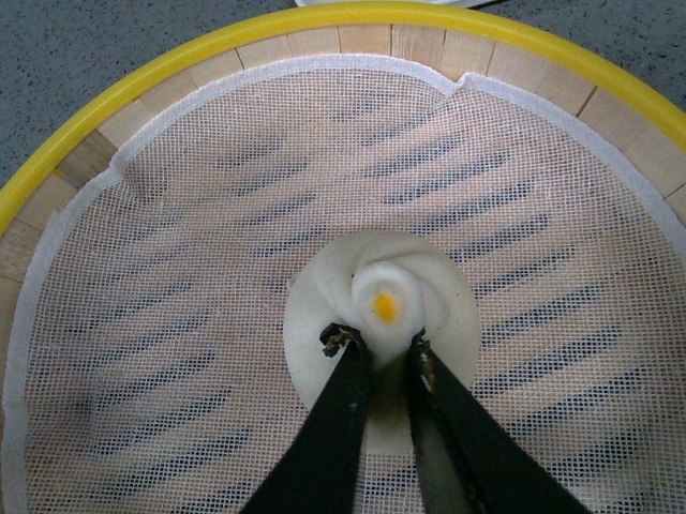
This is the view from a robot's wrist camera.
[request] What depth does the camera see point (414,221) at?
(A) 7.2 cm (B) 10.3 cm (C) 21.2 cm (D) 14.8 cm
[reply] (D) 14.8 cm
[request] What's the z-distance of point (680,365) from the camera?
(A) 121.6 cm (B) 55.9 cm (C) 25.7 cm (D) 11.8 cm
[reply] (D) 11.8 cm
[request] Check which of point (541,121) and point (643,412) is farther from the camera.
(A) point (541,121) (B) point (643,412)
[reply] (A) point (541,121)
